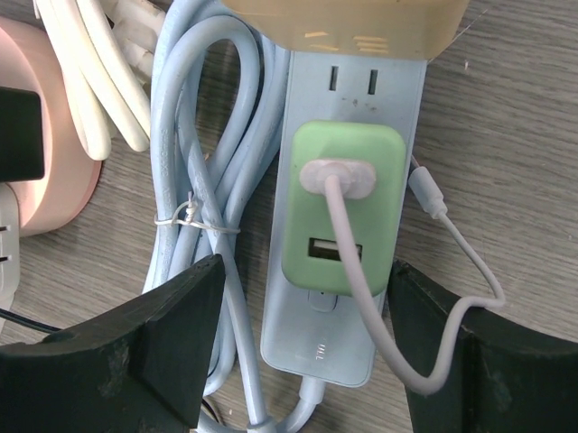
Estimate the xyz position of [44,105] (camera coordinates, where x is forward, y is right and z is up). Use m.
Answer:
(0.157, -0.095, 0.043)

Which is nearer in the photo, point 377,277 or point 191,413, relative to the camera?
point 377,277

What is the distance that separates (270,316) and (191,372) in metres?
0.041

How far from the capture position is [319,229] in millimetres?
88

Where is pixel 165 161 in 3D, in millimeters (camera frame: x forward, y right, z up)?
(139, -43, 19)

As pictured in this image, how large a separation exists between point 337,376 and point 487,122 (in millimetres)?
109

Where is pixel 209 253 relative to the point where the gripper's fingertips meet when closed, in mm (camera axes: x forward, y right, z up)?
(3, -37, 5)

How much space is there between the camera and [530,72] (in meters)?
0.132

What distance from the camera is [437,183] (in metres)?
0.147

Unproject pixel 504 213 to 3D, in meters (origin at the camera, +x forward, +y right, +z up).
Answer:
(0.142, 0.081, 0.001)

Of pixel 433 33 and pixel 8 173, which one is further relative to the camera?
pixel 8 173

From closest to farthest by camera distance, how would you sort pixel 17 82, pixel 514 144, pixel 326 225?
pixel 326 225
pixel 514 144
pixel 17 82

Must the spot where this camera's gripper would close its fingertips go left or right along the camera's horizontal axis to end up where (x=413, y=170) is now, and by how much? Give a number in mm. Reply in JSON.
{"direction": "right", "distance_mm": 40}

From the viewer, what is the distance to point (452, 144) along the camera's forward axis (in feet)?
0.470

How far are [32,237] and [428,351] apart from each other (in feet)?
0.664

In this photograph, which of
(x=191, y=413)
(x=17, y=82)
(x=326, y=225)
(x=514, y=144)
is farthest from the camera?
(x=17, y=82)

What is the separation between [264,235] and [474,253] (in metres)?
0.086

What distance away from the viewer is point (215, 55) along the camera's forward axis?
16.3 centimetres

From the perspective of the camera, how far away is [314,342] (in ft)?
0.469

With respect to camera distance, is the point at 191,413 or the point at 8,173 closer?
the point at 191,413

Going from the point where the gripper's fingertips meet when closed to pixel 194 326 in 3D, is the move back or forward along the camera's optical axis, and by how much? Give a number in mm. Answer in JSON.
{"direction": "back", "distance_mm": 33}

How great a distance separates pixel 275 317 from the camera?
0.478ft

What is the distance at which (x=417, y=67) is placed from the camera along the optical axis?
117mm

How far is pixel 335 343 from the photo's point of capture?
0.462 ft

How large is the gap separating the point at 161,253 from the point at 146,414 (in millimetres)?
78

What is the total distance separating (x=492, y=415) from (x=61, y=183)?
175mm

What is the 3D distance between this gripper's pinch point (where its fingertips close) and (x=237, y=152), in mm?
51
